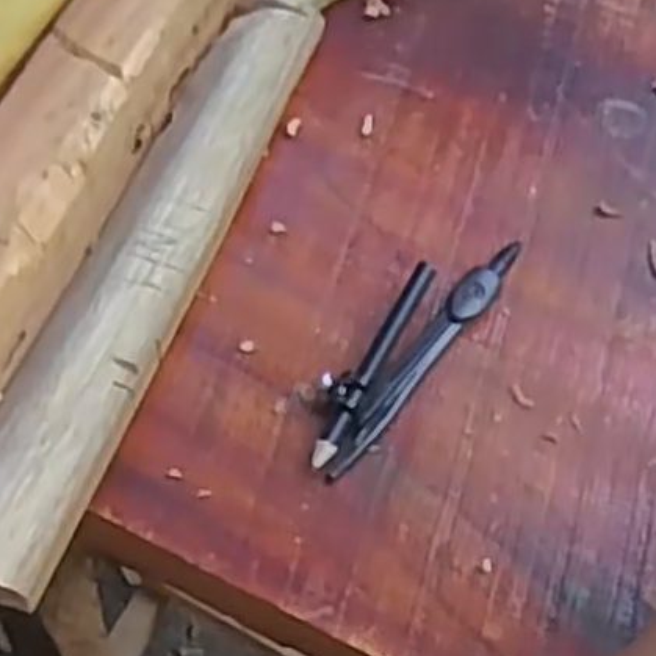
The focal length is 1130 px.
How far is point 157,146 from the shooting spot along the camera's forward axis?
41.6cm

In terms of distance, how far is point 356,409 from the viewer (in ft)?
1.180

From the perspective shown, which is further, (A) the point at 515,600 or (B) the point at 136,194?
(B) the point at 136,194

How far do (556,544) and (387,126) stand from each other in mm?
177

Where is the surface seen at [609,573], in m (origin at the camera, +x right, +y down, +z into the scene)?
(0.084, 0.074, 0.339)

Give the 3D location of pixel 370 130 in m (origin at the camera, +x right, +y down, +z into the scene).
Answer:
(0.015, -0.072, 0.438)

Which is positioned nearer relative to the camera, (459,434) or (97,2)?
(459,434)

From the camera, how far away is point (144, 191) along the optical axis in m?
0.397

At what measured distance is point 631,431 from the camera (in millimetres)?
368

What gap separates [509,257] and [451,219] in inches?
1.07

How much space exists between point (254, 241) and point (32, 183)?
84 millimetres

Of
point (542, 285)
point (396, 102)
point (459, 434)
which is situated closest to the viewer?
point (459, 434)

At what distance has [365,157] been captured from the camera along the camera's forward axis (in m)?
0.429

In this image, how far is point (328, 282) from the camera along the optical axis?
1.293ft

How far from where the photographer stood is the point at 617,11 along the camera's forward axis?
48.4 centimetres

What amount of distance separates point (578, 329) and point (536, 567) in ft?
0.296

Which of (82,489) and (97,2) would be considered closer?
(82,489)

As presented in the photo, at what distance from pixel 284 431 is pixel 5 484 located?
0.293ft

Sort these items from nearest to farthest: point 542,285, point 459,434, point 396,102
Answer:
point 459,434 → point 542,285 → point 396,102

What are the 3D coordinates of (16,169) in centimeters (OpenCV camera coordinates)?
(-9.7, -4.8, 35.4)

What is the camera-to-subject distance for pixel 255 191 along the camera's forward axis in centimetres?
41.8

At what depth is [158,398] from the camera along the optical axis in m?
0.364

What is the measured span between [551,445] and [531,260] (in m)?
0.074
